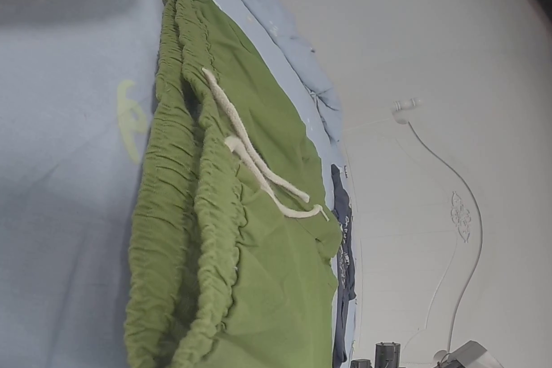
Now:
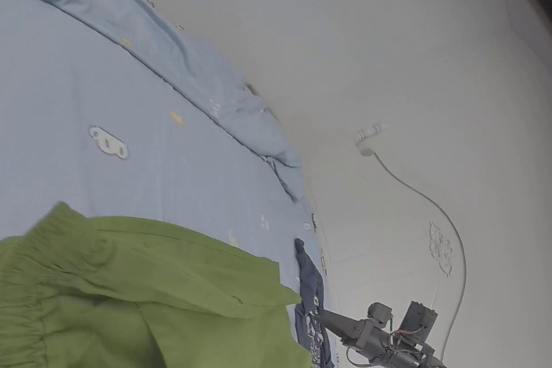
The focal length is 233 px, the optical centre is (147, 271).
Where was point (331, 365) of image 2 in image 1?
[353, 295]
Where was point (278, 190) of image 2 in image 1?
[319, 121]
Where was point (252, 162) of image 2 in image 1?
[300, 84]
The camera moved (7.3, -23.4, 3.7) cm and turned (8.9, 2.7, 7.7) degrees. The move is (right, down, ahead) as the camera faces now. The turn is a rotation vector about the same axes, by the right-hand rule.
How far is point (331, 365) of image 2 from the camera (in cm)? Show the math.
Match in image 1: (353, 295)
Lens distortion: too large to triangulate
Estimated depth ≈ 62.9 cm
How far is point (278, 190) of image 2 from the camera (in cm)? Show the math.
Match in image 1: (319, 121)
Lens distortion: too large to triangulate
Estimated depth ≈ 68.6 cm
